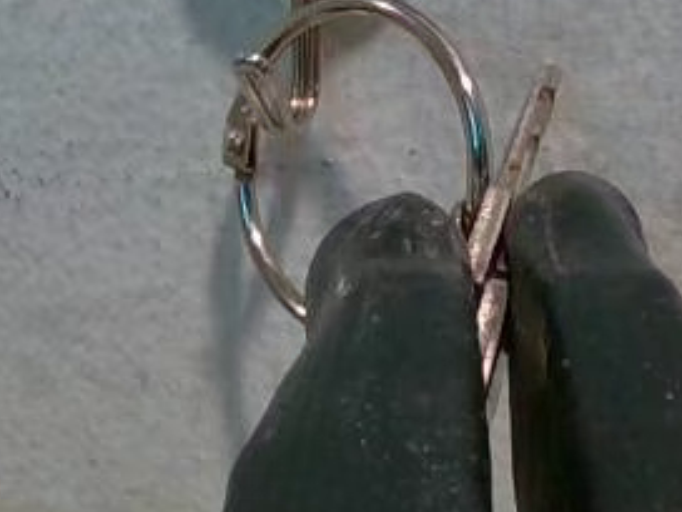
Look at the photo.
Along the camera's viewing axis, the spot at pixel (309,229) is 6 inches out.
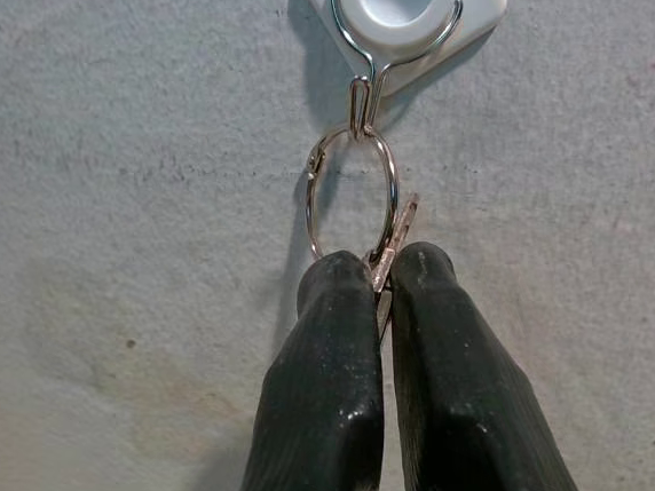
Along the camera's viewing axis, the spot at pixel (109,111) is 6 inches out.
